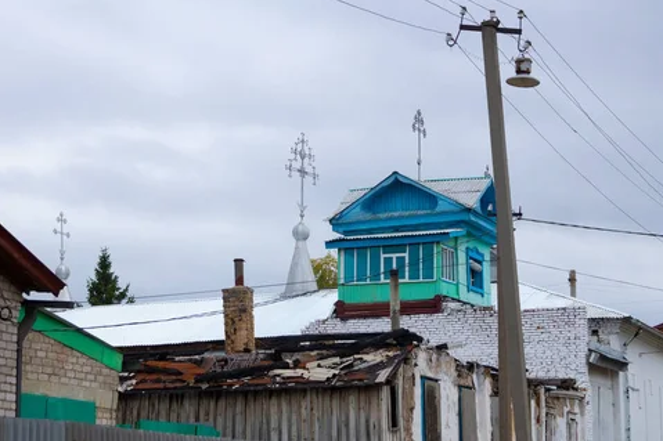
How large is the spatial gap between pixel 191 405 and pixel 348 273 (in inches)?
674

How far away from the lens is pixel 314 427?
67.6ft

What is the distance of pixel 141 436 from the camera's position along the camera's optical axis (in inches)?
449

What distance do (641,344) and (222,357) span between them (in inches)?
764

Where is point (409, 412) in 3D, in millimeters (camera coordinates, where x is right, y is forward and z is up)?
(1247, 20903, -3096)

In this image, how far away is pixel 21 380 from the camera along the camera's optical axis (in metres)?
15.1

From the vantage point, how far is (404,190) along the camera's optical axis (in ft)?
127

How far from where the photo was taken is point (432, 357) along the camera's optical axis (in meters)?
22.2

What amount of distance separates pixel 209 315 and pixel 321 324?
161 inches

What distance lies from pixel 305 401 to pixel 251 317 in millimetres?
5052

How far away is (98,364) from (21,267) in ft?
11.7

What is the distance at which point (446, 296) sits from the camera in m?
37.0

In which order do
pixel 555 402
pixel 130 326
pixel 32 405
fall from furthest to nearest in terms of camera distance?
pixel 130 326, pixel 555 402, pixel 32 405

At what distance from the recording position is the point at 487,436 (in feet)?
82.9

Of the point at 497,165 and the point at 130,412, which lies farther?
the point at 130,412

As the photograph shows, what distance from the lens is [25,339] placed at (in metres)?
15.7

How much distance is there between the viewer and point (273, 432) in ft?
68.7

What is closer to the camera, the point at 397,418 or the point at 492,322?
the point at 397,418

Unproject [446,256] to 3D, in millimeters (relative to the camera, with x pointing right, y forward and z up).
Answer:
(3340, 37778, -1047)

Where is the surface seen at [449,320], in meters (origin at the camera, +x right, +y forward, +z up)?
(3.18, 35.15, -2.70)

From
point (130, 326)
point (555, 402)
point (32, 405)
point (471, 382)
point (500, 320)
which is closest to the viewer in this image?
point (32, 405)

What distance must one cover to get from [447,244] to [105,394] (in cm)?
2098

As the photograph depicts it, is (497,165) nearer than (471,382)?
Yes
